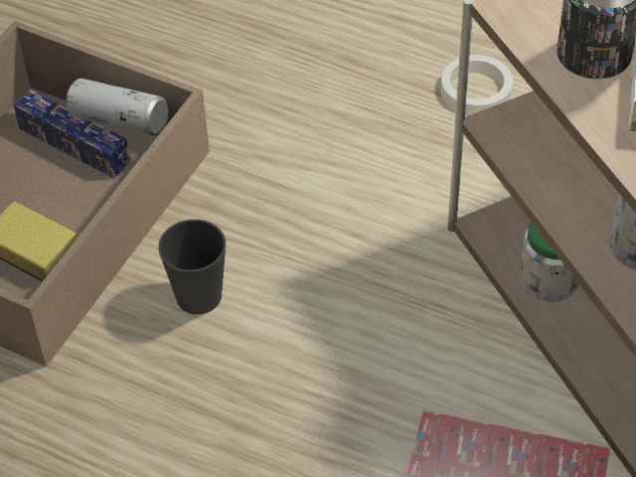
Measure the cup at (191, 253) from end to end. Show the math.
Real size ≈ 11.9 cm
Endpoints: (191, 220), (191, 313)
Apparent size = 313 - 220 = 93 px
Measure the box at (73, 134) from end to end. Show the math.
Real size ≈ 17.7 cm
Endpoints: (16, 104), (129, 163)
Apparent size = √((129 - 16)² + (163 - 104)²) = 127 px
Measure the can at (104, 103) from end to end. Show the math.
Real size ≈ 14.1 cm
Endpoints: (66, 94), (167, 118)
Apparent size = √((167 - 66)² + (118 - 94)²) = 104 px
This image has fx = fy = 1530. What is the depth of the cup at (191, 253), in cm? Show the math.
Depth = focal length × real size / apparent size = 1530 × 11.9 / 93 = 195.8 cm
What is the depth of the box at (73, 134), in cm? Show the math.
Depth = focal length × real size / apparent size = 1530 × 17.7 / 127 = 213.2 cm
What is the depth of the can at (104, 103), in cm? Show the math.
Depth = focal length × real size / apparent size = 1530 × 14.1 / 104 = 207.4 cm
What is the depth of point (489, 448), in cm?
178.1
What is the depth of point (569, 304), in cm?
191.1
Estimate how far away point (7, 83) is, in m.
2.13
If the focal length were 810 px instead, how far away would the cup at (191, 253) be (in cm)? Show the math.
Depth = focal length × real size / apparent size = 810 × 11.9 / 93 = 103.6 cm
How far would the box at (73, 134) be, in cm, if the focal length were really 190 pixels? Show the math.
Depth = focal length × real size / apparent size = 190 × 17.7 / 127 = 26.5 cm
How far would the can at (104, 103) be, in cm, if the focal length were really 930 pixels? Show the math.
Depth = focal length × real size / apparent size = 930 × 14.1 / 104 = 126.1 cm
